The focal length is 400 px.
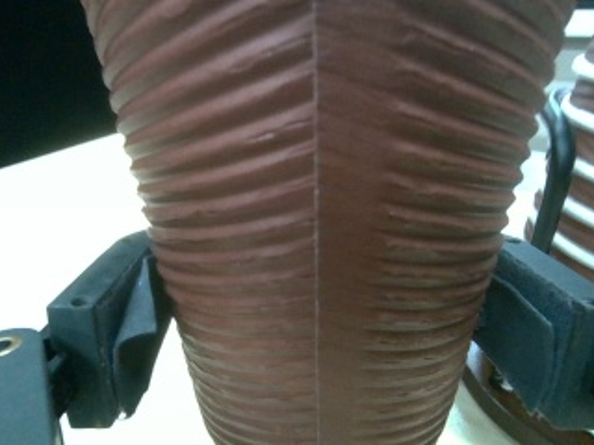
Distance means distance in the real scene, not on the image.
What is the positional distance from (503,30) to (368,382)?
0.178 feet

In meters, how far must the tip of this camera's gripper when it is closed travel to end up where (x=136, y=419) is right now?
0.133

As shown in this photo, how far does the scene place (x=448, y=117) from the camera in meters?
0.051

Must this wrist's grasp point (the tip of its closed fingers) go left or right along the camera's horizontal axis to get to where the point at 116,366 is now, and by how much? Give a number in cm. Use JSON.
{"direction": "left", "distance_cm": 3.1}

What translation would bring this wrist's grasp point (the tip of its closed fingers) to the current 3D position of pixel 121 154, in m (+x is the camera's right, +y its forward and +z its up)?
(-0.223, 0.381, 0.091)

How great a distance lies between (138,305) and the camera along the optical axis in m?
0.067

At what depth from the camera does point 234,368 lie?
68 millimetres

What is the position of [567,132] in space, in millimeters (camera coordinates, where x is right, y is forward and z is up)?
(86, 132, 29)

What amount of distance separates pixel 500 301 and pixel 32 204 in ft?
1.371

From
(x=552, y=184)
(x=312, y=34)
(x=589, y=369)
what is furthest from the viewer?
(x=552, y=184)

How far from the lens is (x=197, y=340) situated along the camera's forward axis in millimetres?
71

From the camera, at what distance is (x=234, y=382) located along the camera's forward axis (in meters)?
0.070

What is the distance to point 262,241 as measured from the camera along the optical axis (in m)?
0.054

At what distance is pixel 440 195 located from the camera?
0.182 feet

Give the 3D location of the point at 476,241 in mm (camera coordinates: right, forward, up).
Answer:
(27, 63, -3)

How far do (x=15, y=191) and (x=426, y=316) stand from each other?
1.514 feet

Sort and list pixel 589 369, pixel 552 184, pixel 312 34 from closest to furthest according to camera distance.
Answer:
pixel 312 34, pixel 589 369, pixel 552 184

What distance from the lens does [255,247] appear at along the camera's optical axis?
5.4 centimetres

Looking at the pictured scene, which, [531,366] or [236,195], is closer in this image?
[236,195]

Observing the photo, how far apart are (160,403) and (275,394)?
146 millimetres

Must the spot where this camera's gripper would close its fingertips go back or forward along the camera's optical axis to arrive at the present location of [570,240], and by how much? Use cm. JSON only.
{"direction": "forward", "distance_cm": 2.7}

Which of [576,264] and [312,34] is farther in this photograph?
[576,264]

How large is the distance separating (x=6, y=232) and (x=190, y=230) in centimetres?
35.7

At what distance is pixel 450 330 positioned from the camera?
70 mm

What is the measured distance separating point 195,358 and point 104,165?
44.9 centimetres

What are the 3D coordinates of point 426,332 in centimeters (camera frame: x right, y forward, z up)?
(2.1, 6.6, -1.8)

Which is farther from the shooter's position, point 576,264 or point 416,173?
point 576,264
